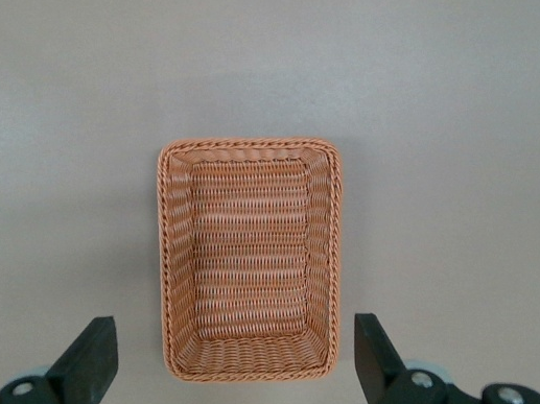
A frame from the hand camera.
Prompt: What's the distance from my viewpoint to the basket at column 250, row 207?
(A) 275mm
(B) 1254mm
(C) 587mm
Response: (C) 587mm

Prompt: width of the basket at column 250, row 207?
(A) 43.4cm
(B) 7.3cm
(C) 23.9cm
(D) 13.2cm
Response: (C) 23.9cm

